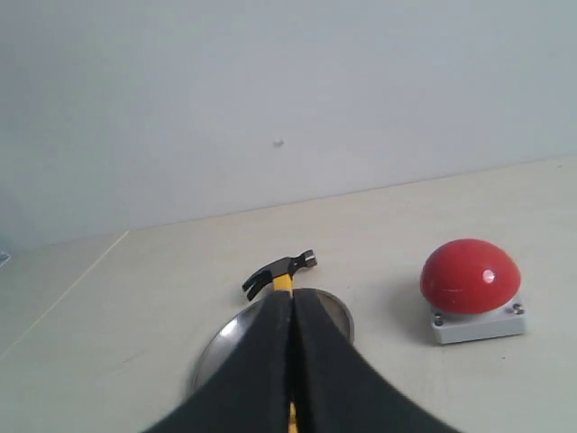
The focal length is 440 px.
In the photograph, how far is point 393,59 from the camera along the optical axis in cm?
60.6

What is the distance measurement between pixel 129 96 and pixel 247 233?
0.326m

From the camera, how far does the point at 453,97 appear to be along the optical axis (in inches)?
24.01

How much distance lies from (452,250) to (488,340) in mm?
88

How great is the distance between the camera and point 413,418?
6.3 cm

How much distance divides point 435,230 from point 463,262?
18.1 cm

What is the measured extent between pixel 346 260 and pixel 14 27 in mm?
717

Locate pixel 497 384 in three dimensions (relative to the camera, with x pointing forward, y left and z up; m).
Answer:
(0.377, -0.177, -0.156)

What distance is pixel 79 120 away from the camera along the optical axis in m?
0.889

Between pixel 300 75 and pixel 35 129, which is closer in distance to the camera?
pixel 300 75

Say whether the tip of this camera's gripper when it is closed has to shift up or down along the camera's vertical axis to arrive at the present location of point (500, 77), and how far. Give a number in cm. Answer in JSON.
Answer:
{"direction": "up", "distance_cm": 18.9}

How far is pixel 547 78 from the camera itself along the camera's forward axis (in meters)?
0.554

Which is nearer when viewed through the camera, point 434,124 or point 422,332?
point 422,332

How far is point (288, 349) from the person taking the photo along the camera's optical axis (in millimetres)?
93

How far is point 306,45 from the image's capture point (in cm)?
63.4

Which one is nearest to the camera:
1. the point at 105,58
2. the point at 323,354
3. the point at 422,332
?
the point at 323,354

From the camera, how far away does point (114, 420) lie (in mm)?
538

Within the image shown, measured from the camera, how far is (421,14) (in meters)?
0.559

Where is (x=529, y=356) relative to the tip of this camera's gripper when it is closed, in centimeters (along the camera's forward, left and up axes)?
(26.6, -20.7, -10.2)

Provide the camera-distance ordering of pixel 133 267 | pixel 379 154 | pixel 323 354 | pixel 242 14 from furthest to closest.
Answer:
pixel 133 267 > pixel 379 154 > pixel 242 14 > pixel 323 354

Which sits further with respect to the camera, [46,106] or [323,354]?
[46,106]

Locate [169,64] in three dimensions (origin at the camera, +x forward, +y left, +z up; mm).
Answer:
(735, 193, 221)

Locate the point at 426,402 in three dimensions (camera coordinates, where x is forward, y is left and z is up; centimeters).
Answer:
(39.0, -12.1, -17.7)

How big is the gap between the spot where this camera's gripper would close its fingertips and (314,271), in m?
0.508

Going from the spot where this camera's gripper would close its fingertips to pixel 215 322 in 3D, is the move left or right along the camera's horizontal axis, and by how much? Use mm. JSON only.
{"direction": "left", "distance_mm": 100}

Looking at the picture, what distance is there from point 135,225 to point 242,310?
0.545 metres

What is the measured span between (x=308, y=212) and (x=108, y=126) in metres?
0.431
